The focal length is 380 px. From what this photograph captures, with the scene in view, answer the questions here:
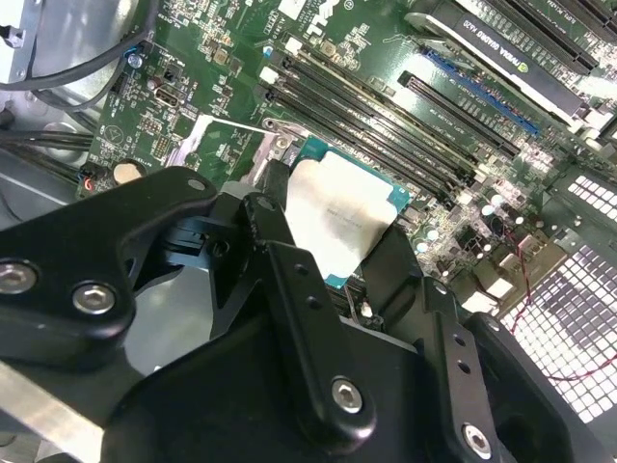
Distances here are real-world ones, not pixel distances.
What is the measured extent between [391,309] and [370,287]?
0.018m

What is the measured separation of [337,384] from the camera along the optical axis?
6.3cm

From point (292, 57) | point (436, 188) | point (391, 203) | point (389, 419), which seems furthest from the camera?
point (436, 188)

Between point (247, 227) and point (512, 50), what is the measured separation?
0.143 metres

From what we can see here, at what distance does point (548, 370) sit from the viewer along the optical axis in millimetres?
230

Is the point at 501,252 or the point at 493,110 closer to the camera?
the point at 493,110

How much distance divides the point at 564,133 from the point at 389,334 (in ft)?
0.464

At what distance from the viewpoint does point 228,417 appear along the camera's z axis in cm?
5.8

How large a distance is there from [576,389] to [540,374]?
151 millimetres

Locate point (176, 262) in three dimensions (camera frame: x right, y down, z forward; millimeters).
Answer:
(-35, 9, 102)

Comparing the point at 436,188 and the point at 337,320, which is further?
the point at 436,188

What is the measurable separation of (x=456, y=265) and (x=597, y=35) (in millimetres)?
172

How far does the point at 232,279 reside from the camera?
10.3 centimetres

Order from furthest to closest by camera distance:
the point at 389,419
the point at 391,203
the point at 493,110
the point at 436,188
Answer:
the point at 436,188
the point at 493,110
the point at 391,203
the point at 389,419

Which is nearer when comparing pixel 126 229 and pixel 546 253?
pixel 126 229

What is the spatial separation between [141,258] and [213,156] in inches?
7.15

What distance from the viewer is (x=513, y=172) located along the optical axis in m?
0.264

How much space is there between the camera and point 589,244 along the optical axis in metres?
0.244

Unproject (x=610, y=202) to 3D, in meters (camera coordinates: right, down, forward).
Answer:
(0.179, -0.016, 0.222)

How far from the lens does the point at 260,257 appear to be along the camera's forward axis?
90 mm

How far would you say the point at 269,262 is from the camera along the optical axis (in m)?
0.085

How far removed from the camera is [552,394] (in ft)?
0.308

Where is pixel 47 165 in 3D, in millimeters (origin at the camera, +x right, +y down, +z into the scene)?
(-190, -47, 277)
